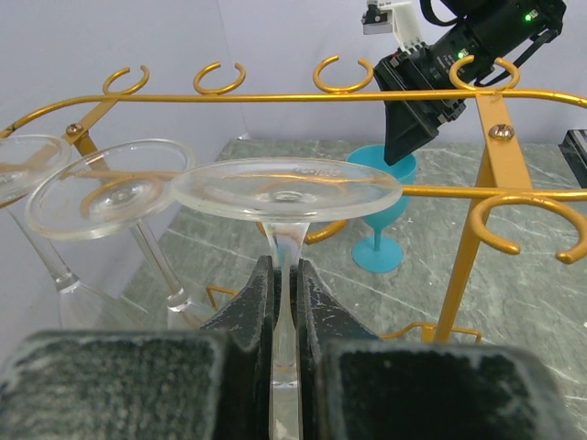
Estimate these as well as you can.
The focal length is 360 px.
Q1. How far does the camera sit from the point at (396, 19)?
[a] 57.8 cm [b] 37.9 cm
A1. b

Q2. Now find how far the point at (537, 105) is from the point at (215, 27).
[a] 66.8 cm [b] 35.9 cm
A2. a

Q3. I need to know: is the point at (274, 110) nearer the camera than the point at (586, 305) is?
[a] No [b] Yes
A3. a

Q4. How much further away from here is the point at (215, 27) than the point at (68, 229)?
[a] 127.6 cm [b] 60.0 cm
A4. b

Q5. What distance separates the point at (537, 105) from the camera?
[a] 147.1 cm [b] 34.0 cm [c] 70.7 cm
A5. c

